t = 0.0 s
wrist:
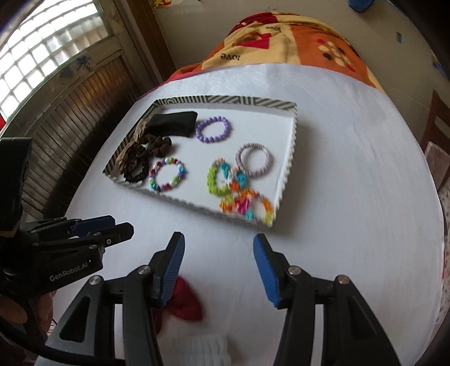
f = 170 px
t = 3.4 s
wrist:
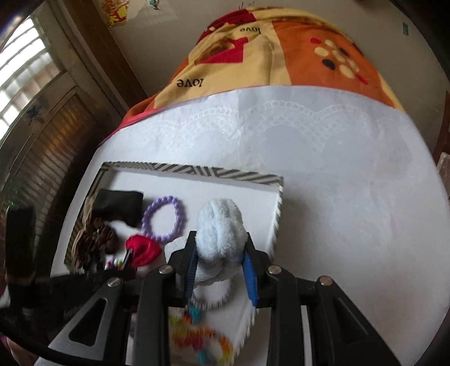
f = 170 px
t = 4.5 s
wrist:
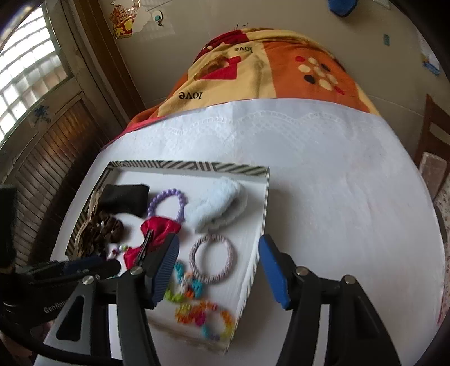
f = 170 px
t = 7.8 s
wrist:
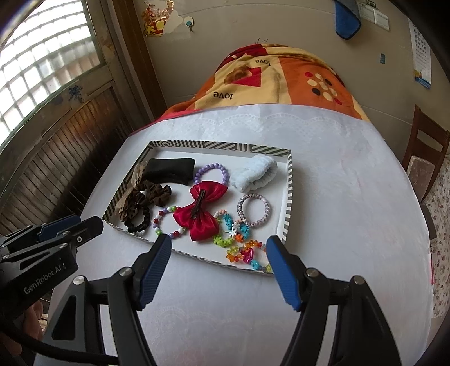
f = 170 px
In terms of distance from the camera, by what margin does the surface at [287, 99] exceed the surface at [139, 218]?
The surface at [287, 99] is farther by 6.1 cm.
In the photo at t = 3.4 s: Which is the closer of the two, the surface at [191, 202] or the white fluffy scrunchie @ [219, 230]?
The white fluffy scrunchie @ [219, 230] is closest.
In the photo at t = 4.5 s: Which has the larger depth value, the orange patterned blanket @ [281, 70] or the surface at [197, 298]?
The orange patterned blanket @ [281, 70] sits farther back.
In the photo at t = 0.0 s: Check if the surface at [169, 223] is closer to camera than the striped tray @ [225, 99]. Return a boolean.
True
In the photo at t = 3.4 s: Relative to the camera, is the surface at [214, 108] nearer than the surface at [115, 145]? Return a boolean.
True
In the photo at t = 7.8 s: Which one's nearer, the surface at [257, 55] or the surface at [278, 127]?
I'd say the surface at [278, 127].
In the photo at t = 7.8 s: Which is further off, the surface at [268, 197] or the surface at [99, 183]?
My answer is the surface at [99, 183].
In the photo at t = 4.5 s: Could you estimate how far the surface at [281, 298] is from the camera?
Depth: 6.8 cm.
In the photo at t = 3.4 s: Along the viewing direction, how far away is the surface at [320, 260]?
15.6 cm.
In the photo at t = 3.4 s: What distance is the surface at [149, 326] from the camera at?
About 4.3 cm.
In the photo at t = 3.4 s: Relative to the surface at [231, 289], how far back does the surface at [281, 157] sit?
About 4.6 cm further away.
